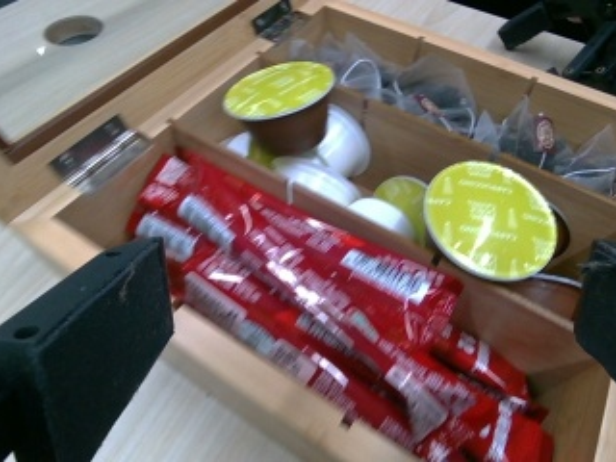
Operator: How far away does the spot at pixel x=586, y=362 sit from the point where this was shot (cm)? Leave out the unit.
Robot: 14.8
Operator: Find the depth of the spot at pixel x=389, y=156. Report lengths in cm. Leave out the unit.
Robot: 23.1
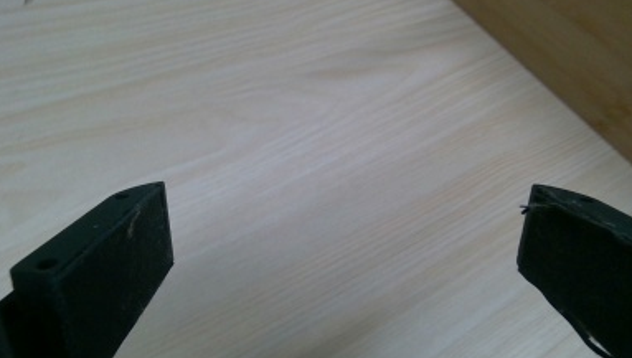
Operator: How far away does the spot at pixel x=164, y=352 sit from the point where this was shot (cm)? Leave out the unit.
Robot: 12.3
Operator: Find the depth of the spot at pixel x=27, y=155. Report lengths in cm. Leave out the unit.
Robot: 15.5
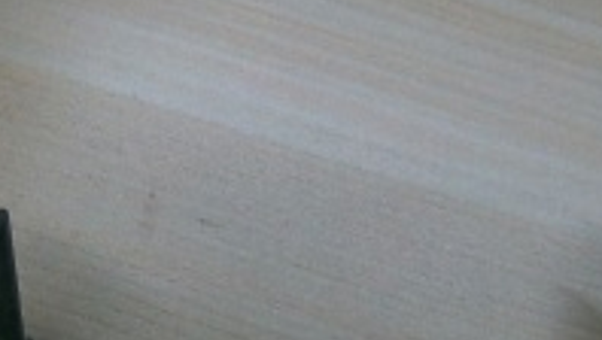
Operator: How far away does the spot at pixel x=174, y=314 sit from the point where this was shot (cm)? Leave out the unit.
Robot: 11.2
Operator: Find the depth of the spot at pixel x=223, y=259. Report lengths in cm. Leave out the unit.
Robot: 11.7
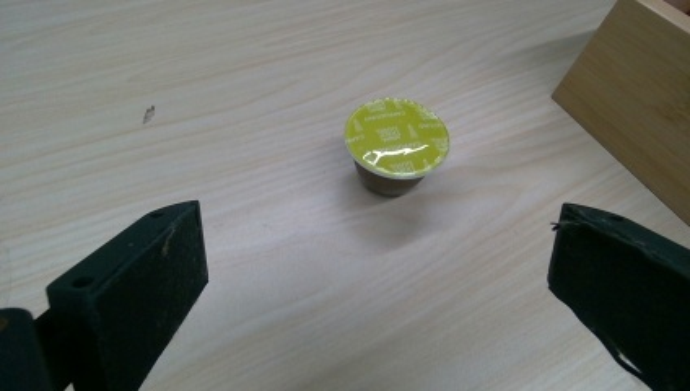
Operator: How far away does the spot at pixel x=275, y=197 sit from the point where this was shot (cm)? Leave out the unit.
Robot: 19.5
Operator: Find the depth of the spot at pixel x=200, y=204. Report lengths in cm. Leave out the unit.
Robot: 19.0
